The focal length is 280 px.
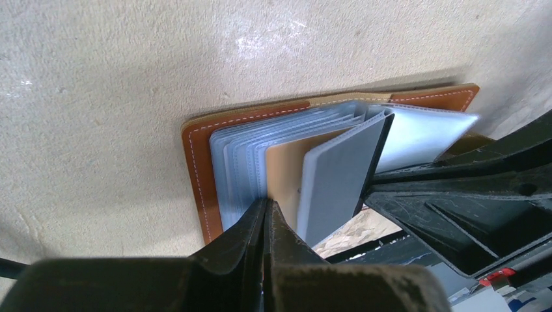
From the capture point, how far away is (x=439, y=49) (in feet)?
0.462

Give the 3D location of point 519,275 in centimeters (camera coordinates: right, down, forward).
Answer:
(13.9, 6.8, 16.1)

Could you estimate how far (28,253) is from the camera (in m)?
0.129

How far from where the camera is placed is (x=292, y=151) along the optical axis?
0.429 ft

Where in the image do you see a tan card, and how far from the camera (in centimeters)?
(283, 172), 13.8 centimeters

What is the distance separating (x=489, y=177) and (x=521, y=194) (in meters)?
0.018

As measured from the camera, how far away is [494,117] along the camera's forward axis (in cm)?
20.5

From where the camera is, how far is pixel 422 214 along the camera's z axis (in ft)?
0.562

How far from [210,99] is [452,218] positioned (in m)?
0.152

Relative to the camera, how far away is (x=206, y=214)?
0.495ft

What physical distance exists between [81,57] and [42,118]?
0.027 metres

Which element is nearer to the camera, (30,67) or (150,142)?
(30,67)

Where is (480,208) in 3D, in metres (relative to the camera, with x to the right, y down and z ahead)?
(0.114, 0.029, 0.158)

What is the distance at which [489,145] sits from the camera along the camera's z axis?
171 mm

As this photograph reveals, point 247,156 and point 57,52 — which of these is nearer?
point 57,52

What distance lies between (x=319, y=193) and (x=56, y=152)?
0.119 m

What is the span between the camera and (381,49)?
0.417ft

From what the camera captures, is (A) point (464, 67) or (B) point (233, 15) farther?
(A) point (464, 67)
